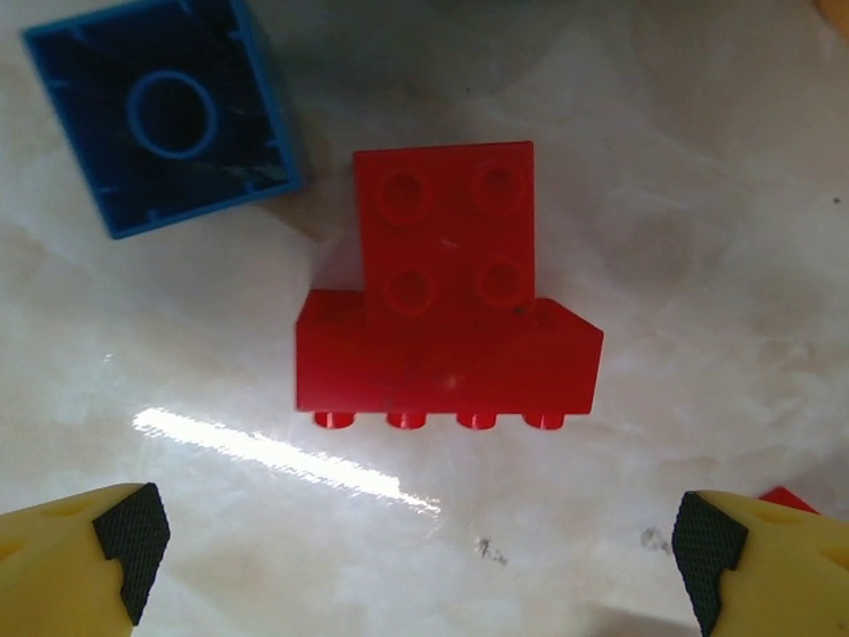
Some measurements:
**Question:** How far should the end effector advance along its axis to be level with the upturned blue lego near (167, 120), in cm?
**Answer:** 2.3 cm

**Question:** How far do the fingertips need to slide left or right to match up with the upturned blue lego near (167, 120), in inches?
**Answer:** 1.7 in left

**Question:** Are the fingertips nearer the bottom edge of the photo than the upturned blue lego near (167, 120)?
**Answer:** yes

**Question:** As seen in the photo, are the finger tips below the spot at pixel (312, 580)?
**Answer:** no

